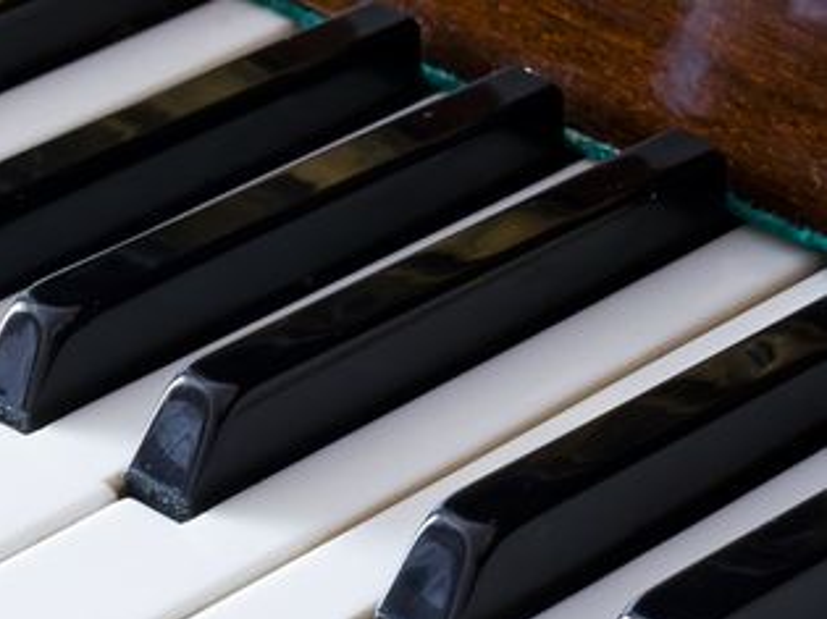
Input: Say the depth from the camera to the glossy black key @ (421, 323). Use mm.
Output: About 626mm
